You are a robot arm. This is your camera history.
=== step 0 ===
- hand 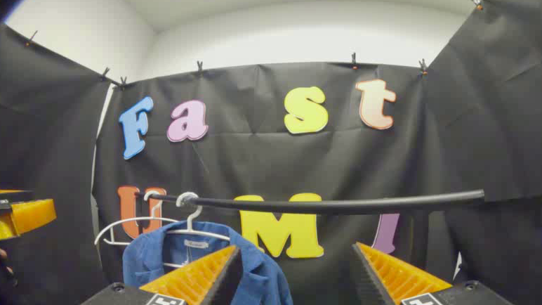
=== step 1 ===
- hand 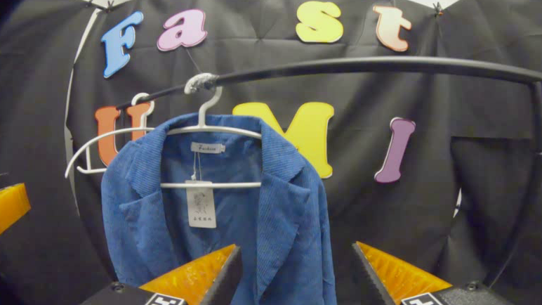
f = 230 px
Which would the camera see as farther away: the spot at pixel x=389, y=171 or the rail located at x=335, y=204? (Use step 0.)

The spot at pixel x=389, y=171.

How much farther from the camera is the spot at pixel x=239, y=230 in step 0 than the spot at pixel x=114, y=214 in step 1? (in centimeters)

56.6 cm.

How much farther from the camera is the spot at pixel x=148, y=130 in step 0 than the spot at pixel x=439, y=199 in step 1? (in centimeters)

24.3 cm.

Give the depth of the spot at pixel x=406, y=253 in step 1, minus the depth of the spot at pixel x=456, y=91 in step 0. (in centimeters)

11.9 cm.

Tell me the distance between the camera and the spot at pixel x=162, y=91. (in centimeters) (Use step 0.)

108.4 cm.

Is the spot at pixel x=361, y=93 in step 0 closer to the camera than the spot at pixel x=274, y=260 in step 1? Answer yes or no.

No.

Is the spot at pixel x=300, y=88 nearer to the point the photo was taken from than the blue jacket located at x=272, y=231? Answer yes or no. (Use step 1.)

No.

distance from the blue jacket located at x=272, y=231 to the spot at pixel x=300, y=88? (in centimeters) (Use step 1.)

60.1 cm.

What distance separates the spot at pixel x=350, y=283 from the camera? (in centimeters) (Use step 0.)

75.2 cm.

